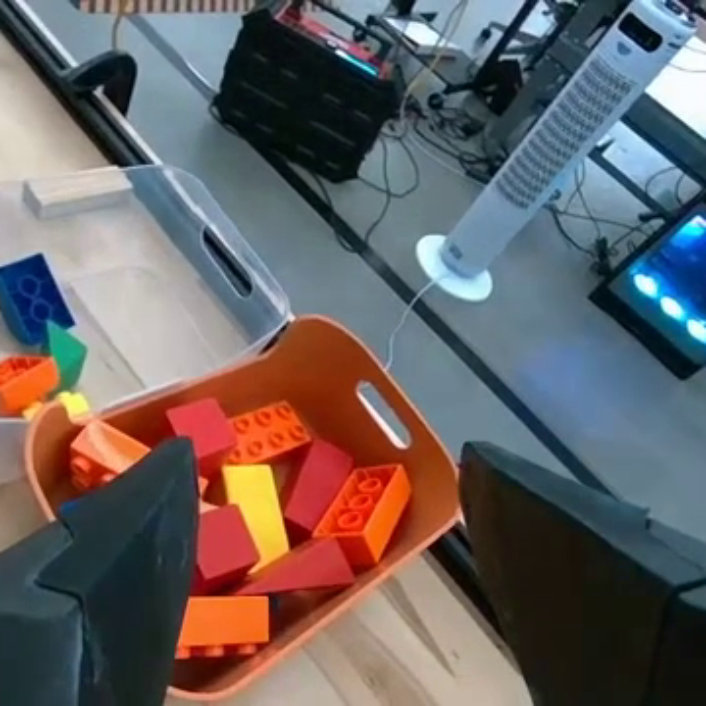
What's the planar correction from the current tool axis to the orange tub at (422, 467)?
2.8 inches right and 5.2 inches down
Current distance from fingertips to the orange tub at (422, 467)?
about 10.6 inches
